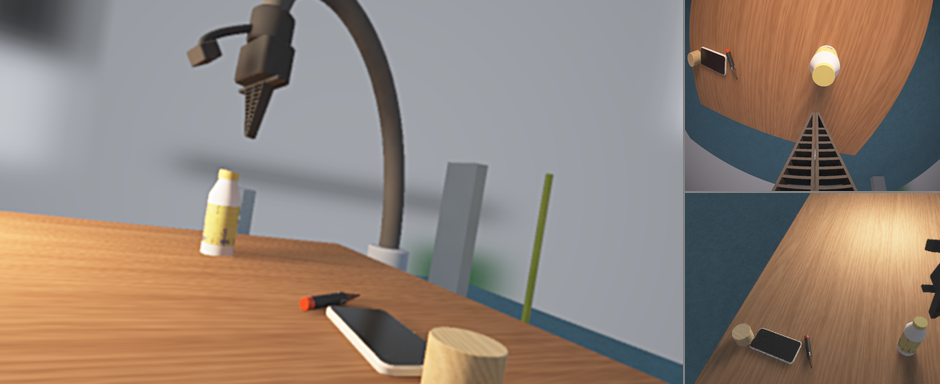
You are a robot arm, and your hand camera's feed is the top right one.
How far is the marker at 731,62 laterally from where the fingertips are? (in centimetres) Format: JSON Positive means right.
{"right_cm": -24}
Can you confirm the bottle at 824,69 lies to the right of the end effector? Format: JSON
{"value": true}
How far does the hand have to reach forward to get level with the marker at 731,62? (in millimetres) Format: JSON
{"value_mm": 203}
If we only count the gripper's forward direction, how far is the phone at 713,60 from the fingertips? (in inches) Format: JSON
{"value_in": 9}
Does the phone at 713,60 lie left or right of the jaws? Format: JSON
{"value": "left"}
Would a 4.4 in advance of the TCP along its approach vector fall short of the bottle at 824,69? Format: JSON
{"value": false}
